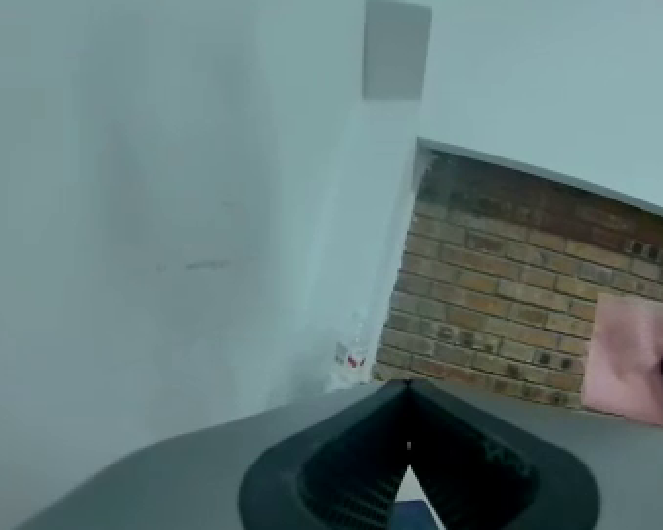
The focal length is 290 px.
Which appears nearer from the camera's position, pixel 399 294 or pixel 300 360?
pixel 300 360

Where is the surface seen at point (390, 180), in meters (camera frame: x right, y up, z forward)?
(0.130, 0.194, 0.652)

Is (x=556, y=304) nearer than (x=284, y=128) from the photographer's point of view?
No

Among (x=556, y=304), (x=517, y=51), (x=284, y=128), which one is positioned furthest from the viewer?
(x=556, y=304)

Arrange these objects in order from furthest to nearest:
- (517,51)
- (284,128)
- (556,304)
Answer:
(556,304) → (517,51) → (284,128)

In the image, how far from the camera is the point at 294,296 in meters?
0.637

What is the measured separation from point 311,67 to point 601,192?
0.762 meters

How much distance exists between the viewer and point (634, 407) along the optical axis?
14.8 centimetres

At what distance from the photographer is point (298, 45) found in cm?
38.1

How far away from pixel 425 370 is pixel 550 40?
3.366ft

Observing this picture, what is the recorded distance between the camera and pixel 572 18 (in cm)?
46.2

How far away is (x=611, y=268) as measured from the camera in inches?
25.26

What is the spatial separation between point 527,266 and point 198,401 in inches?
33.15

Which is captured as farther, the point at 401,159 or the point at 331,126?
the point at 401,159

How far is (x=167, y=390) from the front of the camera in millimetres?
349

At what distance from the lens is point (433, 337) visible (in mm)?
841

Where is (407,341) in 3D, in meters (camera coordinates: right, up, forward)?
(0.224, -0.236, 0.868)

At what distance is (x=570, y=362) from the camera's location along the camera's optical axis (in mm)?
701

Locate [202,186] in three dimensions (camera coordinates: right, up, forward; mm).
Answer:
(-148, 85, 329)

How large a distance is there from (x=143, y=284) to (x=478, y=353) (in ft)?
2.746

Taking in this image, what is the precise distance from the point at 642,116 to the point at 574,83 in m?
0.222

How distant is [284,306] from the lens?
1.990 feet

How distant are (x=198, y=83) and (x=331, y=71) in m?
0.314
